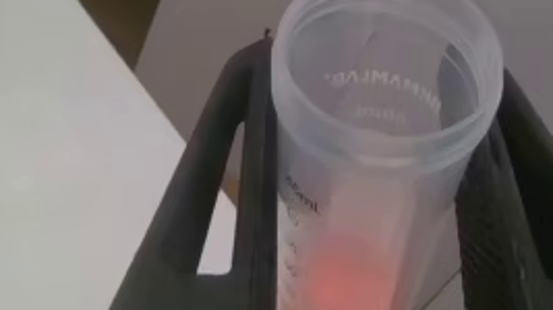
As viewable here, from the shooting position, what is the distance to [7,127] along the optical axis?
42.7 centimetres

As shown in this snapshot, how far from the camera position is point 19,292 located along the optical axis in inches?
14.10

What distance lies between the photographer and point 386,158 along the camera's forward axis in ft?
0.314

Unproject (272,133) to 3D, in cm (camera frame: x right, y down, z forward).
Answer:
(0.0, -0.4, 10.6)

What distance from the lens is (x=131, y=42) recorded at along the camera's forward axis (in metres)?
1.780

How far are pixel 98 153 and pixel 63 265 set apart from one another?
8.7 centimetres

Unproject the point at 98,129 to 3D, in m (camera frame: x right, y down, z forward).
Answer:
(-0.118, -0.018, 0.456)

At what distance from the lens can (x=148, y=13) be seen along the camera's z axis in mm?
1891

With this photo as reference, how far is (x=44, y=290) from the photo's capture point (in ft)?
1.193

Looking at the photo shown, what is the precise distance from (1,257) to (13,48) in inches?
6.84

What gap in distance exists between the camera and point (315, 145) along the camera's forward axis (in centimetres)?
9.9

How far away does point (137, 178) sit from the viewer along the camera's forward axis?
439 mm

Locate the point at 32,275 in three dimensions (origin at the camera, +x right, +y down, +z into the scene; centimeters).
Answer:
(-12.8, 6.3, 36.7)

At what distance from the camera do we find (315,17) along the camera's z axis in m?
0.112
